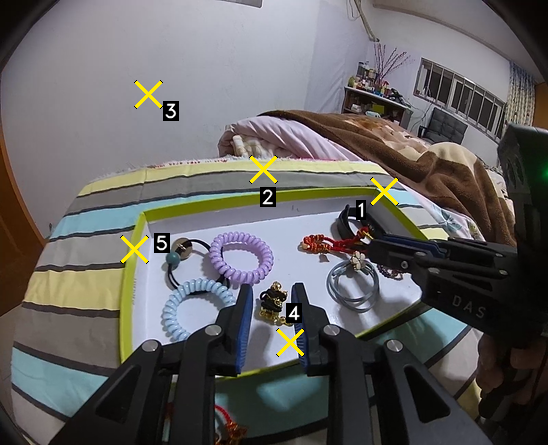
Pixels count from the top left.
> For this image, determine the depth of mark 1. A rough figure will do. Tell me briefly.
In this image, the depth of mark 1 is roughly 308mm.
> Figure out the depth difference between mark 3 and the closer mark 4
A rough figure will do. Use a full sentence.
The camera's distance to mark 3 is greater than its distance to mark 4 by 616mm.
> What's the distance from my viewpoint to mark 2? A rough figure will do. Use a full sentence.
From the look of it, mark 2 is 313mm from the camera.
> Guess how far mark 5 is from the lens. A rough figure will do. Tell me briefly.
The range from the camera to mark 5 is 142mm.
